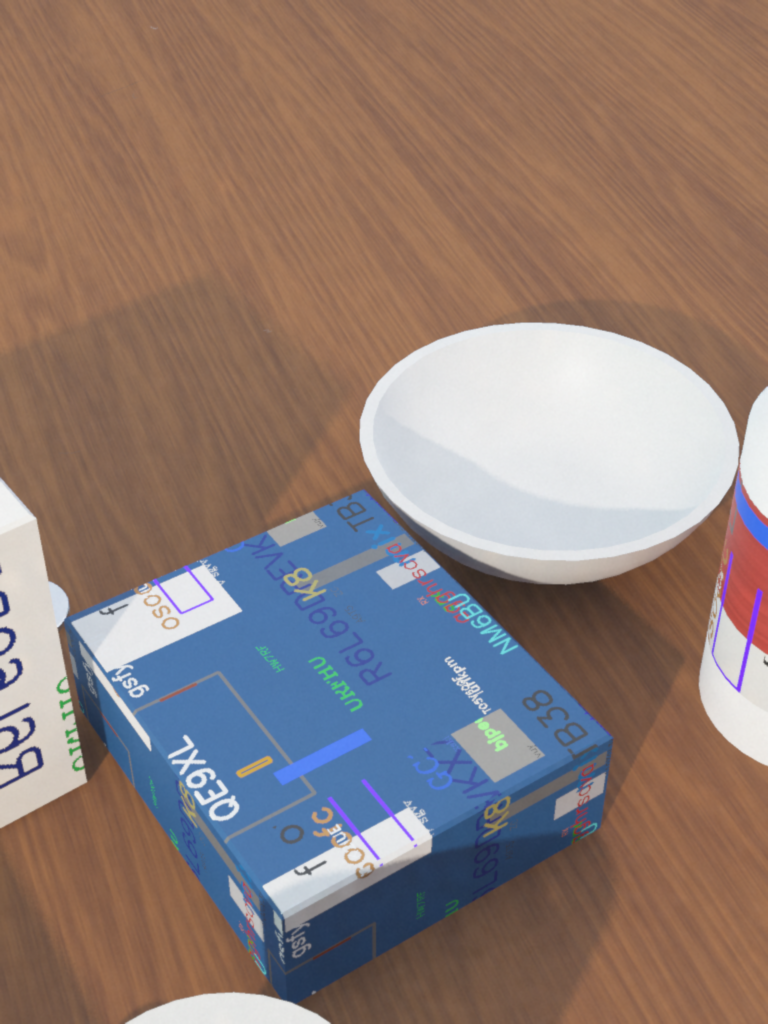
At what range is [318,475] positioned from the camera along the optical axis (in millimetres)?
401

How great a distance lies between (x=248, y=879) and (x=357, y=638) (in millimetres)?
59

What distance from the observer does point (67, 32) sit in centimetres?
59.0

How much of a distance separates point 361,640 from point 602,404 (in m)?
0.116

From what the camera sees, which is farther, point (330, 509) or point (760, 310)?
point (760, 310)

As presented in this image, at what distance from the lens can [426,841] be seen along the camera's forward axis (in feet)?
0.929

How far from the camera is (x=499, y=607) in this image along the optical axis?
0.366 m

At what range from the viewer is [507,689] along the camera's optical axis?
30.9 centimetres

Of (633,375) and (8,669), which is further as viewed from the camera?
(633,375)

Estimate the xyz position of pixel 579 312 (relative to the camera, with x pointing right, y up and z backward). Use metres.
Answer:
(0.055, 0.057, -0.455)

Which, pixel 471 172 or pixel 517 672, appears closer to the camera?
pixel 517 672

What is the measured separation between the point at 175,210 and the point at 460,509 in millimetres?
166

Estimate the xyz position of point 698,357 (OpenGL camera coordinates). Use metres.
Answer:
(0.086, 0.042, -0.439)

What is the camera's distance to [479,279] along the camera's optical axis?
18.41 inches

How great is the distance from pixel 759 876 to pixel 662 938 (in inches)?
0.98

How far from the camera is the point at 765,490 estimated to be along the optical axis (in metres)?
0.296

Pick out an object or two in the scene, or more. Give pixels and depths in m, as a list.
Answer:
- bowl (548, 450): 0.402 m

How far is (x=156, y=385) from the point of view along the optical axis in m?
0.429
